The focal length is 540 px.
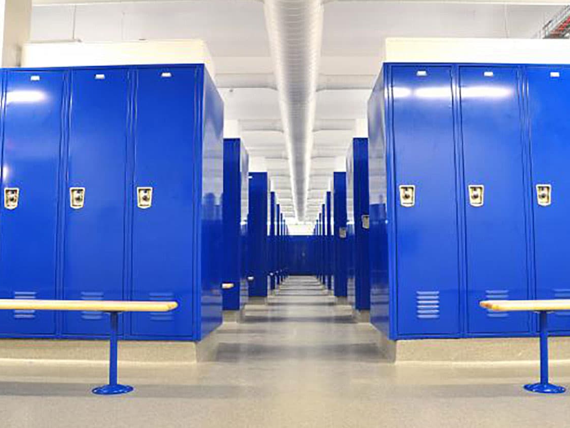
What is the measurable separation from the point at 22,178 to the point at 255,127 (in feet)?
25.5

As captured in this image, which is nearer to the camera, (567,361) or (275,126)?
(567,361)

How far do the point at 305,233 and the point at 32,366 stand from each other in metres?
28.8

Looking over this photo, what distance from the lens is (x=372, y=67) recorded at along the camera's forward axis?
9055mm

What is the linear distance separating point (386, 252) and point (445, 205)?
667 mm

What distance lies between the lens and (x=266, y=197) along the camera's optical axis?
11.3m

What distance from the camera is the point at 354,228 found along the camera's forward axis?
8047 mm

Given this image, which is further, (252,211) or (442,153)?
(252,211)

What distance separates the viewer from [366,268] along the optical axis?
7802 mm

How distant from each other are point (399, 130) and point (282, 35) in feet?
6.11

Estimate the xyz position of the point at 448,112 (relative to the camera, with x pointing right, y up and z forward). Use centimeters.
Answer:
(149, 92, 494)

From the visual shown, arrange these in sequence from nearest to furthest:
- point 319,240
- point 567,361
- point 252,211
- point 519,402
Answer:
1. point 519,402
2. point 567,361
3. point 252,211
4. point 319,240

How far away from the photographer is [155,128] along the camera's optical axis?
4.93m

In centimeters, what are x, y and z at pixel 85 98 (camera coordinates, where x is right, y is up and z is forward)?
(-181, 105, 500)

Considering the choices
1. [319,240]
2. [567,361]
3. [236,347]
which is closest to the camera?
[567,361]

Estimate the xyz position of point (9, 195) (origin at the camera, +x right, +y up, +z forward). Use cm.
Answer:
(-251, 17, 501)

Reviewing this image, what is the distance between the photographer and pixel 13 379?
420 centimetres

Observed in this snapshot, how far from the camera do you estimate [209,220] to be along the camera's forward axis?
521 centimetres

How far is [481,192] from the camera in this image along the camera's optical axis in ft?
16.0

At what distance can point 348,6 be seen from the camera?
24.3ft

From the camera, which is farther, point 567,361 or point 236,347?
point 236,347

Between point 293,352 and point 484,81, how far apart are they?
3.16 metres

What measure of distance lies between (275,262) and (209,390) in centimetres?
1178
